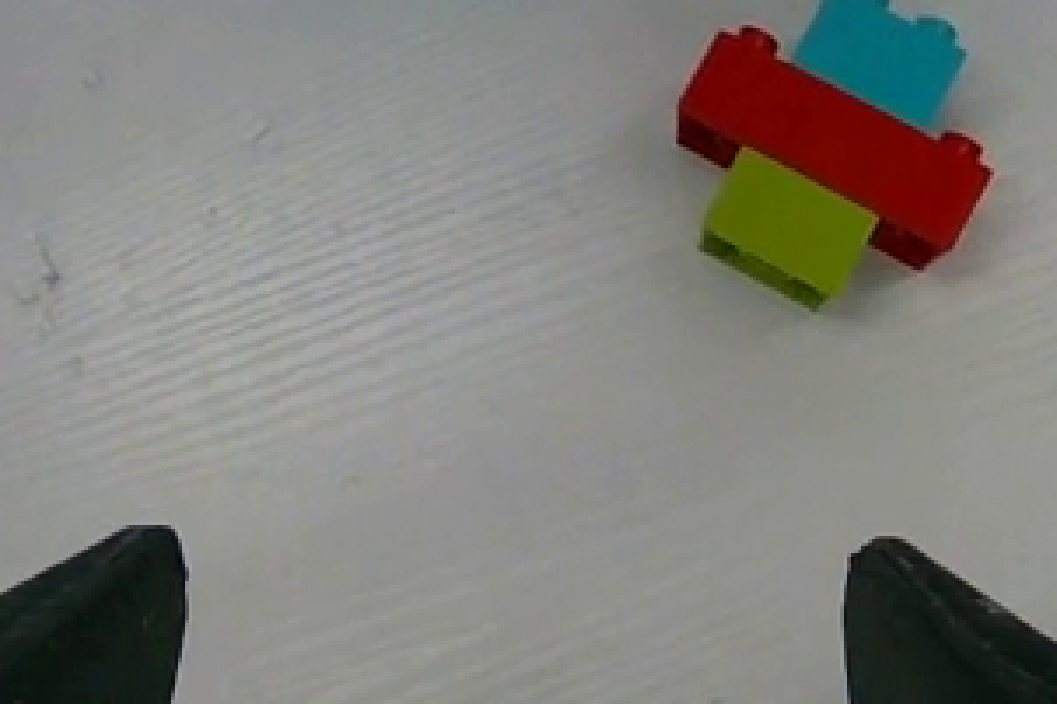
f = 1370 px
1. i want the lime green lego seen at (782,229) where the red lego seen at (922,183) is. how far left/right, up/down and forward/back in camera terms?
A: left 3 cm / up 1 cm / back 0 cm B: right 3 cm / up 1 cm / back 0 cm
B
2. Is the lime green lego seen at (782,229) narrow enough to fit in the gripper, which opens to 2 cm?
A: No B: Yes
A
